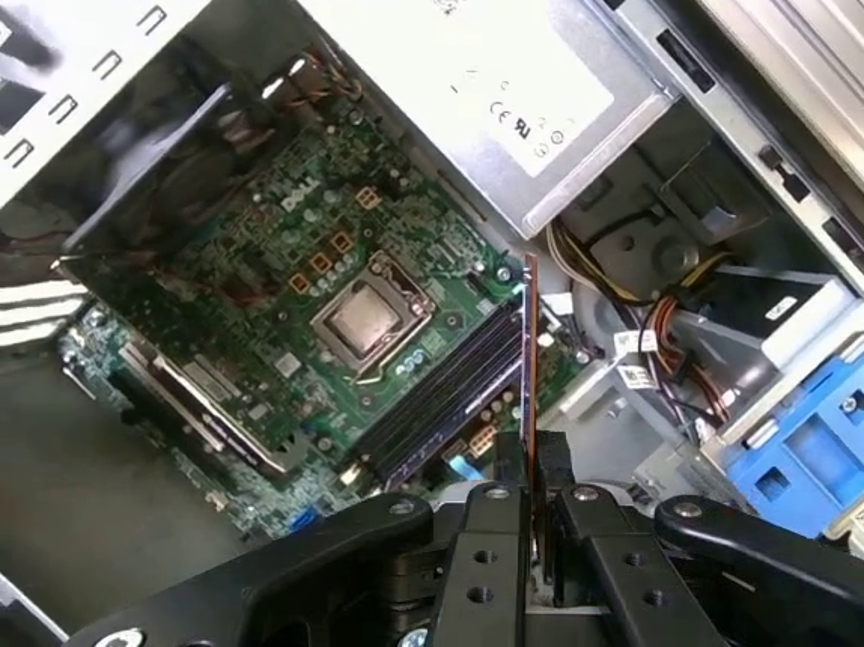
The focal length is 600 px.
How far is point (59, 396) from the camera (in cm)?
35.2
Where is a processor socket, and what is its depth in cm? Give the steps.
Location: (383, 307)
Opposite edges: (335, 354), (411, 278)
Span in pixels = √((411 − 335)² + (354 − 278)²) = 107 px
True span ≈ 6.6 cm
Depth = focal length × true span ÷ span in pixels = 600 × 6.6 ÷ 107 = 37.0 cm
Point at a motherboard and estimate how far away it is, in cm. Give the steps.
Location: (319, 354)
Opposite edges: (156, 439), (484, 241)
Span in pixels = √((484 − 156)² + (439 − 241)²) = 383 px
True span ≈ 24.5 cm
Depth = focal length × true span ÷ span in pixels = 600 × 24.5 ÷ 383 = 38.4 cm
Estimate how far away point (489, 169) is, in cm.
22.5
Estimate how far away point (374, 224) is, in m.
0.368
